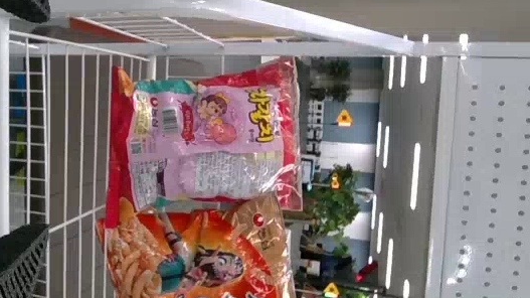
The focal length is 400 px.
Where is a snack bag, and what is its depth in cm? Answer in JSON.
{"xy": [200, 266], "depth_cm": 43.7}
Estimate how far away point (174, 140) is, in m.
0.408
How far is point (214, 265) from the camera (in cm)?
43.4
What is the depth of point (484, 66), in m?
0.404
